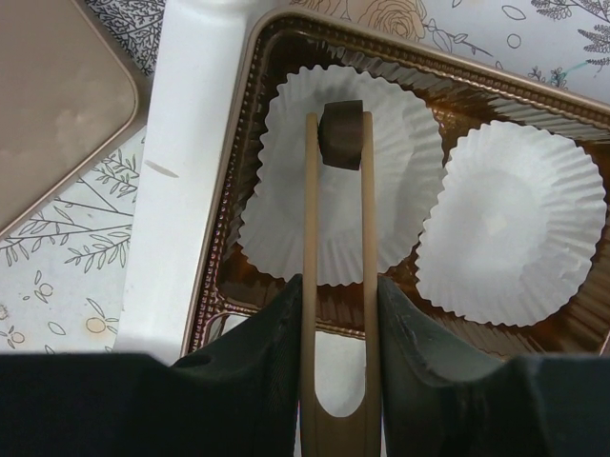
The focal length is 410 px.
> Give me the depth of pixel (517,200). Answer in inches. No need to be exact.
Approx. 7 in
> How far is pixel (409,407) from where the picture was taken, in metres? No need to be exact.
Approx. 0.06 m
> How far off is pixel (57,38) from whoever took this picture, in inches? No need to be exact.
Approx. 7 in
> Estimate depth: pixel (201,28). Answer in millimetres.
Approx. 150 mm
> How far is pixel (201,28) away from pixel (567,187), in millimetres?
Approx. 157 mm
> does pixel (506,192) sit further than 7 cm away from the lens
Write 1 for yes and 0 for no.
1
